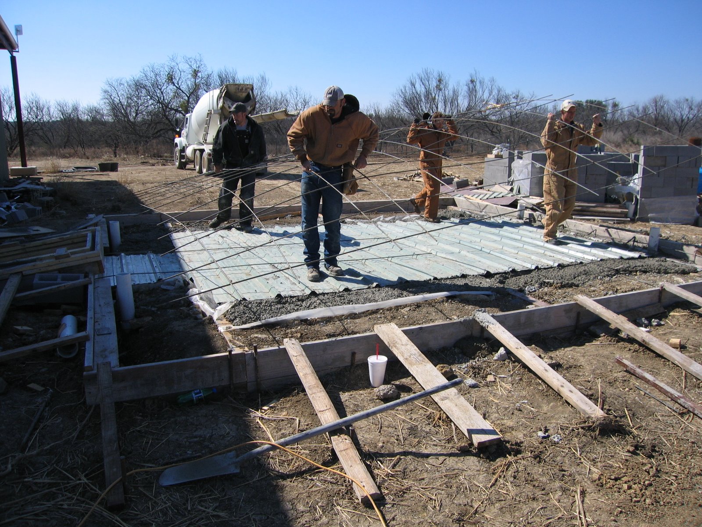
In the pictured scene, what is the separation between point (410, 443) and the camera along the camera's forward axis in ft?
8.85

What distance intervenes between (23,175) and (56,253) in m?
11.1

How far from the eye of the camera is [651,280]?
5.07m

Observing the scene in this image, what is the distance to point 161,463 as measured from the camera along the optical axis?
2.49 m

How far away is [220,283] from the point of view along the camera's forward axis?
4.61 metres

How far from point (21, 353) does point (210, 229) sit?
4.01 meters

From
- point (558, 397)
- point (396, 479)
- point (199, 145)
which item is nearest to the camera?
point (396, 479)

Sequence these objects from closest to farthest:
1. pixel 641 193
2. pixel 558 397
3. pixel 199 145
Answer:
1. pixel 558 397
2. pixel 641 193
3. pixel 199 145

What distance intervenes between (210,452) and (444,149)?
24.7 ft

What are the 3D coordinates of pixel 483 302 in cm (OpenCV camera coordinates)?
(112, 33, 427)

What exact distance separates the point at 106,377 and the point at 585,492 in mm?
2508

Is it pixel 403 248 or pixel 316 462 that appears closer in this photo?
pixel 316 462

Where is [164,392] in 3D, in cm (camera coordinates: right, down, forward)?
(-111, 76, 299)

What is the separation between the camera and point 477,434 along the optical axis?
102 inches

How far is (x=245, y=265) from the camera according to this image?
522 cm

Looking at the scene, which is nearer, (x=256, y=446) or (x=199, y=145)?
(x=256, y=446)

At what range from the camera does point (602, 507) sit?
224 centimetres

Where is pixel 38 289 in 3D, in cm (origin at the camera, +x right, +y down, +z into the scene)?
(-255, 21, 412)

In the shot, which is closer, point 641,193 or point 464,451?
point 464,451

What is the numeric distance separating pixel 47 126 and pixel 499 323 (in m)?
33.8

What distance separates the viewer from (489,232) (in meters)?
7.04

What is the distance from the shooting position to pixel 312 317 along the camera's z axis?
387 centimetres

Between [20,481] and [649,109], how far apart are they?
26714mm
